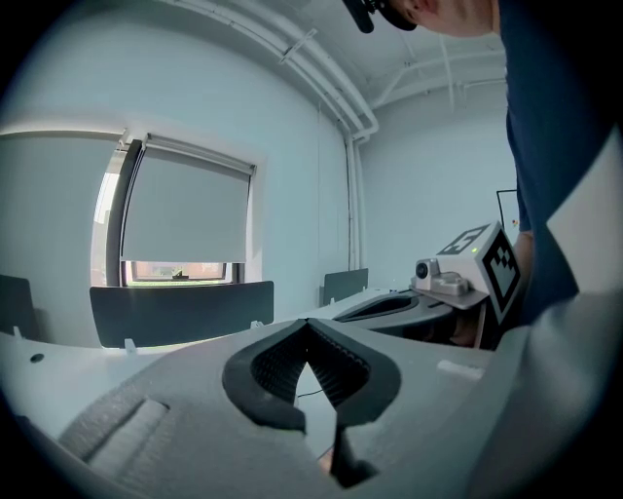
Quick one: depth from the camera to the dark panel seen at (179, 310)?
434 millimetres.
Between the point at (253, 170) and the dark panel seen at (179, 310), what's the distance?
961 millimetres.
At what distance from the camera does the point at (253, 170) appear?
950 millimetres.
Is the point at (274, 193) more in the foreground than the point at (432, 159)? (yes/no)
Yes.
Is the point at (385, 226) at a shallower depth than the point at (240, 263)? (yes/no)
No.
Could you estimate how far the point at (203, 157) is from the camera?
703 millimetres.
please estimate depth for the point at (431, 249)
1273 millimetres.
